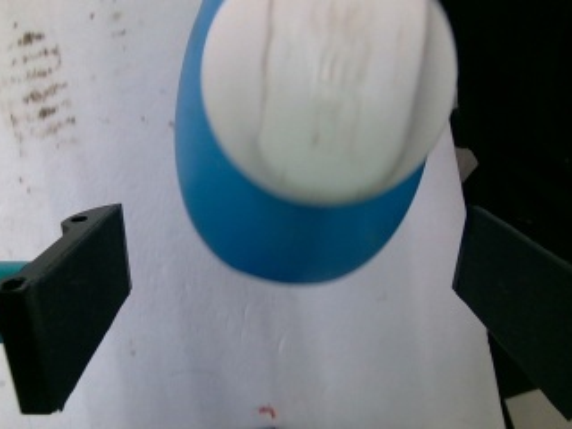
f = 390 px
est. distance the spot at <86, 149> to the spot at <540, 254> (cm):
23
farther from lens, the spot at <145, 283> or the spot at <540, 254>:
spot at <145, 283>
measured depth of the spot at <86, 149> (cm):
23
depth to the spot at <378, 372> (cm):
25
